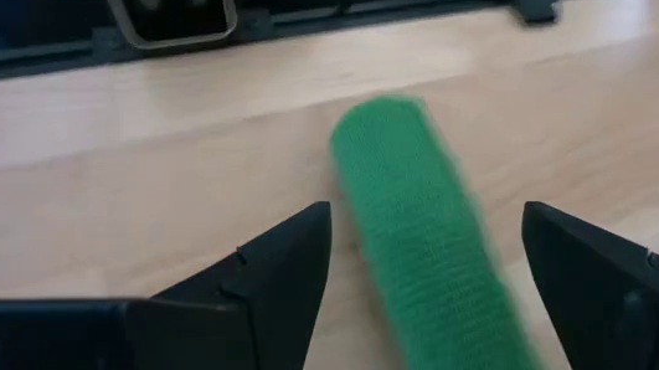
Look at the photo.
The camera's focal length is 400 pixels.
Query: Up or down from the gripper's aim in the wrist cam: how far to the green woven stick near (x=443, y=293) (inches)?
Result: A correction of 0.9 in down.
